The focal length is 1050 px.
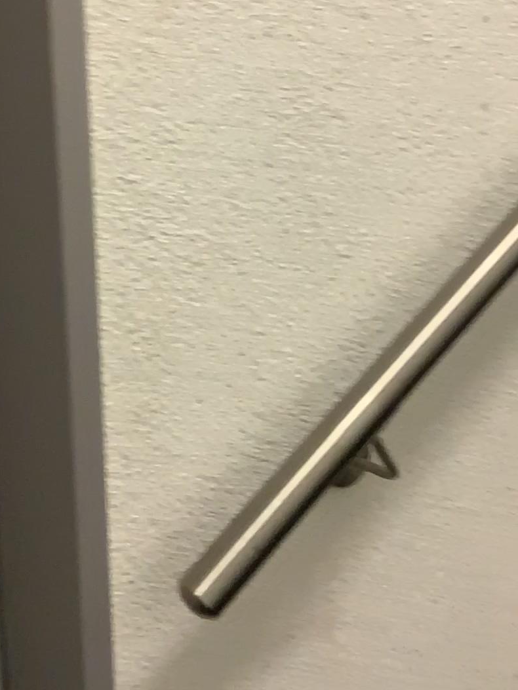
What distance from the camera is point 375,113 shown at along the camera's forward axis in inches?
37.6

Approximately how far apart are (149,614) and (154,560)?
0.17 feet

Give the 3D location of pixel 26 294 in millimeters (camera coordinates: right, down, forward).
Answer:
(-176, -38, 789)

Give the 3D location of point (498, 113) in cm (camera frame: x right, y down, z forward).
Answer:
(24, -23, 105)

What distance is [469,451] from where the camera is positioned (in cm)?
115

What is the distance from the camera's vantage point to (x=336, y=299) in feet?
3.17

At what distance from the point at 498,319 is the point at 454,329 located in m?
0.14

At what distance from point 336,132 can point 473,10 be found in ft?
0.64

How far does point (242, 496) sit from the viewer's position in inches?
35.6

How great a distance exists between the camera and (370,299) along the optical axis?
3.23 feet

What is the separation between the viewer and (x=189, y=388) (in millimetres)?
884

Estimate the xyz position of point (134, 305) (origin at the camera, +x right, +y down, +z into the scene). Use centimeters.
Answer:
(-10, -3, 83)

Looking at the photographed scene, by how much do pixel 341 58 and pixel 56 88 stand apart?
0.30m

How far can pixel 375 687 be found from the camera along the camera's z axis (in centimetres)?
116

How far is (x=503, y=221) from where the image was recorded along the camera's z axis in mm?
1059

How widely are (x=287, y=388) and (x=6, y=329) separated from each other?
10.1 inches

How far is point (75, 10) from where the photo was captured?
28.0 inches
